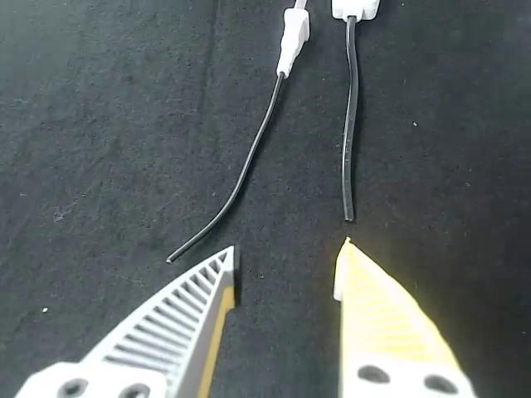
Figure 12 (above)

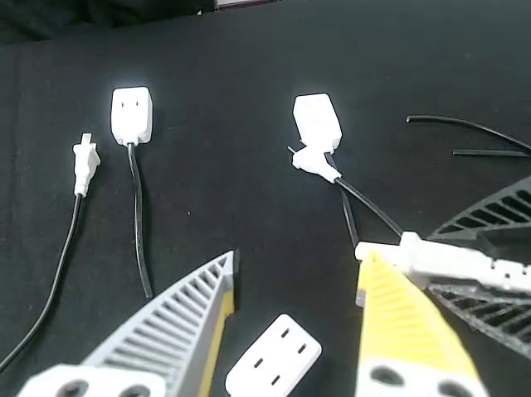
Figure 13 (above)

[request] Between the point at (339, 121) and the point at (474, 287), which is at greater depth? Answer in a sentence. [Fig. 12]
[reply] The point at (339, 121) is further.
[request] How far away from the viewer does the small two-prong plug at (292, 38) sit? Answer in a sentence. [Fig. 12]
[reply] It's roughly 22.7 cm from the lens.
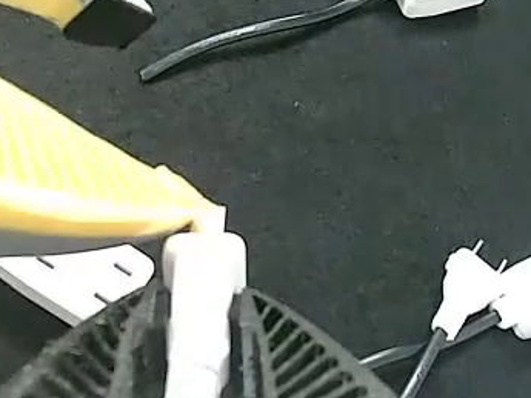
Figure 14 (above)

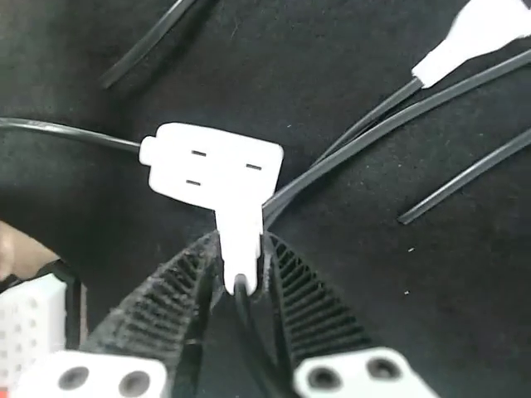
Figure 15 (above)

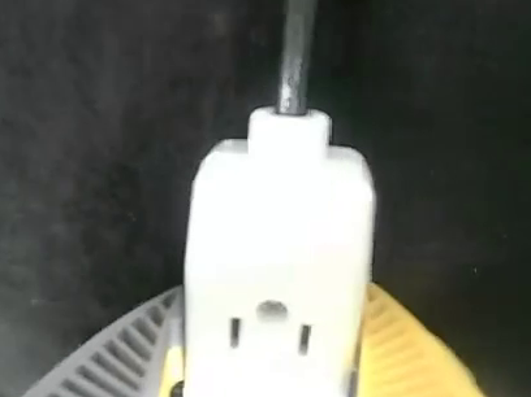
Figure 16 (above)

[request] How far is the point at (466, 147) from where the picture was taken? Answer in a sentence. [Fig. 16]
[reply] That's 11.4 cm.
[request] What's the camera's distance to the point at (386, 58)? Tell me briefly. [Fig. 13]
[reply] Somewhere near 38.4 cm.
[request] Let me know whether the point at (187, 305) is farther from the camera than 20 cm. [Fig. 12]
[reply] No
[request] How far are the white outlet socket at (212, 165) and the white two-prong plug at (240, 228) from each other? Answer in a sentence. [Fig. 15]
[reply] I'd say 2.6 cm.
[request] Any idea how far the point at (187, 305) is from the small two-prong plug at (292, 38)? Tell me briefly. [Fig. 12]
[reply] Roughly 18.2 cm.
